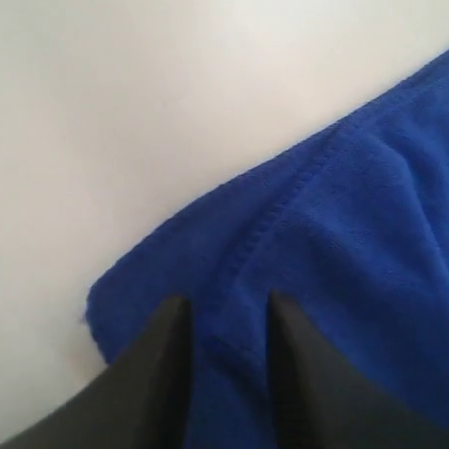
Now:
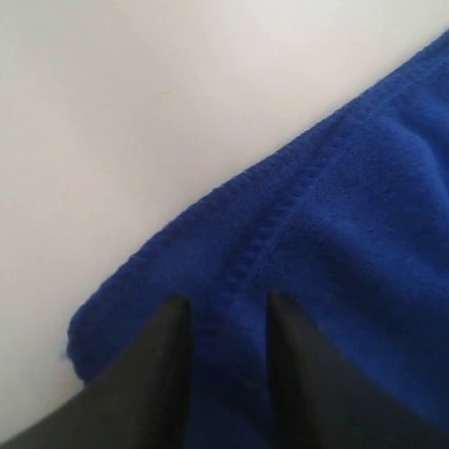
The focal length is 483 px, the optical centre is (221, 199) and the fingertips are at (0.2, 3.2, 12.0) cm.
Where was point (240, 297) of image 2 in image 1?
[240, 279]
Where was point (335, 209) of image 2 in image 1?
[324, 210]
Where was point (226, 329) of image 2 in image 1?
[226, 305]
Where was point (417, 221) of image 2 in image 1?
[393, 226]
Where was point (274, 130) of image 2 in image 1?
[268, 139]
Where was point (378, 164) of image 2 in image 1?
[363, 175]
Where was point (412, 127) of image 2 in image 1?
[393, 145]
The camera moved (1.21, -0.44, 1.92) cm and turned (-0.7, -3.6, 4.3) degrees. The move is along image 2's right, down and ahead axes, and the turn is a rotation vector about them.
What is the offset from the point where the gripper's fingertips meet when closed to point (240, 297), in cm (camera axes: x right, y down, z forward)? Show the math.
Match in image 1: (240, 279)
Lens distortion: small
Without the rotation = (240, 279) rotated by (0.7, 3.6, -4.3) degrees = (276, 271)
Disparity in x = 276 - 240 = 36 px
Pixels from centre = 276 - 221 = 55 px
Depth = (focal length * move right - pixels from centre * move ahead) / disparity = (483 * 1.21 - 55 * 1.92) / 36 = (584.43 - 105.6) / 36 = 478.83 / 36 = 13.3 cm
Right of the camera = (x - centre x) * depth / focal length = (240 - 221) * 13.3 / 483 = 0.5 cm
Down from the camera = (y - centre y) * depth / focal length = (297 - 199) * 13.3 / 483 = 2.7 cm
From the fingertips = (right, down, depth) - fingertips = (0.5, 2.7, 13.3) - (0.2, 3.2, 12.0) = (0.3, -0.5, 1.3) cm
Would closing now pinch that exact spot? maybe
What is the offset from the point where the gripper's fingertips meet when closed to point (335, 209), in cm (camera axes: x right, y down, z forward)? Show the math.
Match in image 1: (324, 210)
Lens distortion: small
Without the rotation = (324, 210) rotated by (0.7, 3.6, -4.3) degrees = (356, 195)
Disparity in x = 356 - 335 = 21 px
Pixels from centre = 356 - 221 = 135 px
Depth = (focal length * move right - pixels from centre * move ahead) / disparity = (483 * 1.21 - 135 * 1.92) / 21 = (584.43 - 259.2) / 21 = 325.23 / 21 = 15.5 cm
Right of the camera = (x - centre x) * depth / focal length = (335 - 221) * 15.5 / 483 = 3.7 cm
Down from the camera = (y - centre y) * depth / focal length = (209 - 199) * 15.5 / 483 = 0.3 cm
From the fingertips = (right, down, depth) - fingertips = (3.7, 0.3, 15.5) - (0.2, 3.2, 12.0) = (3.5, -2.9, 3.5) cm
Would closing now pinch that exact spot? no
